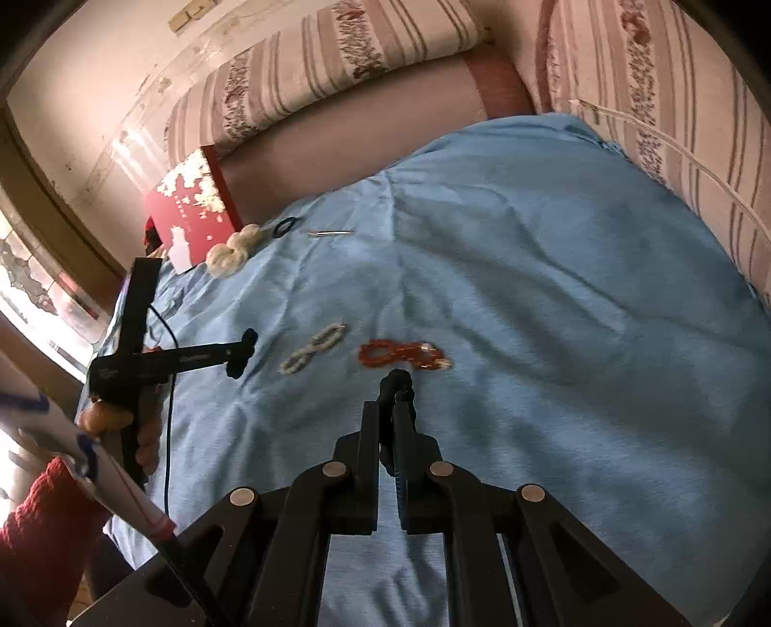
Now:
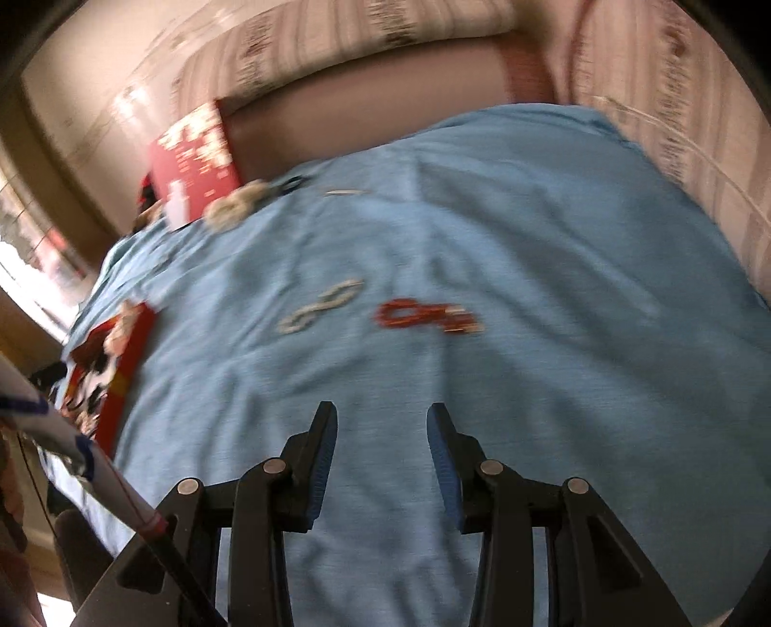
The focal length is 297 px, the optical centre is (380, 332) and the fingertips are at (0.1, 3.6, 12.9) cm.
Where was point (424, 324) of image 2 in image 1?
[399, 362]
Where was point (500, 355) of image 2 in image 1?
[464, 387]
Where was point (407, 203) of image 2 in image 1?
[385, 242]
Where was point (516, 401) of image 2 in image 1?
[478, 428]
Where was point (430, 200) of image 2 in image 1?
[404, 238]
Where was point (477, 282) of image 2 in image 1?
[446, 319]
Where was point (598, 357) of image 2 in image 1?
[557, 383]
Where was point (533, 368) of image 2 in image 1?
[493, 397]
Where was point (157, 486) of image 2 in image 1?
[181, 513]
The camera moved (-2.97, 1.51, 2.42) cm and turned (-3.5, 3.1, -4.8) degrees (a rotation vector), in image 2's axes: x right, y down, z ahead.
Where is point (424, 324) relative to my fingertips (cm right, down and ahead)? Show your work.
In image 1: (399, 362)
Lens distortion: small
With the camera's turn undone = (399, 362) rotated by (3.5, -3.1, 4.8) degrees = (381, 345)
Parallax in x = 381 − 424 = -43 px
Pixels from centre = 381 − 380 = 1 px
Depth = (focal length × move right − pixels from centre × move ahead) ÷ parallax = (297 × (-2.97) − 1 × 2.42) ÷ (-43) = (-882.09 − 2.42) ÷ (-43) = -884.51 ÷ (-43) = 20.6 cm
Right of the camera = (x − centre x) × depth ÷ focal length = (424 − 380) × 20.6 ÷ 297 = 3.1 cm
Down from the camera = (y − centre y) × depth ÷ focal length = (324 − 332) × 20.6 ÷ 297 = -0.6 cm
From the fingertips = (right, down, depth) − fingertips = (3.1, -0.6, 20.6) − (0.1, 3.6, 12.9) = (3.0, -4.2, 7.7) cm
Is that point where the fingertips would close? no
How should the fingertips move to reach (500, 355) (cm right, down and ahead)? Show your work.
In image 1: (464, 387)
Lens distortion: small
With the camera's turn undone = (464, 387) rotated by (3.5, -3.1, 4.8) degrees = (442, 374)
Parallax in x = 442 − 500 = -58 px
Pixels from centre = 442 − 380 = 62 px
Depth = (focal length × move right − pixels from centre × move ahead) ÷ parallax = (297 × (-2.97) − 62 × 2.42) ÷ (-58) = (-882.09 − 150.04) ÷ (-58) = -1032.13 ÷ (-58) = 17.8 cm
Right of the camera ≈ 7.6 cm
Down from the camera ≈ 1.5 cm
From the fingertips = (right, down, depth) − fingertips = (7.6, 1.5, 17.8) − (0.1, 3.6, 12.9) = (7.5, -2.1, 4.9) cm
Is that point where the fingertips would close? no
